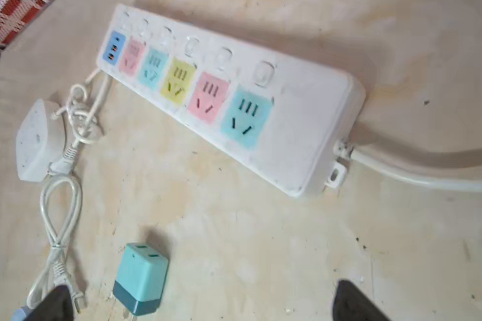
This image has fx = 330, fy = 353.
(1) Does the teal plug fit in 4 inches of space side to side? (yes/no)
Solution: yes
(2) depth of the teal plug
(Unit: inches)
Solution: Maybe 10.9 inches.
